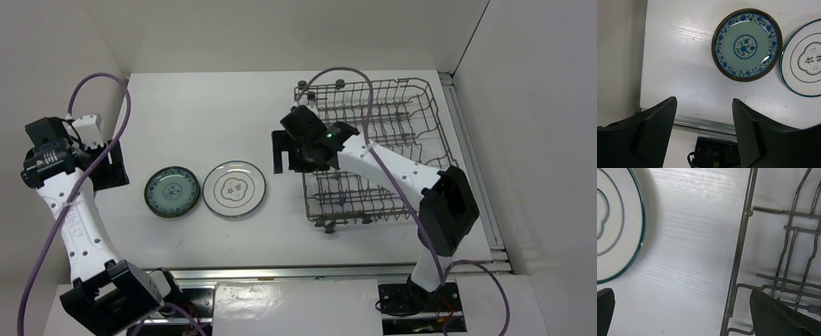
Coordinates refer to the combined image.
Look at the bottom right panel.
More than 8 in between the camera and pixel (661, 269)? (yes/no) yes
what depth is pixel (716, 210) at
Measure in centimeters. Its depth is about 26.7 cm.
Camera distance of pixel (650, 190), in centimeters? That's 27.4 cm.
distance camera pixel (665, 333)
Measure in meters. About 0.318 m.
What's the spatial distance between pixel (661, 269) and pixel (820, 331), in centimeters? About 23.4 cm.
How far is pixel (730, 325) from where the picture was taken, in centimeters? About 29.8 cm from the camera.
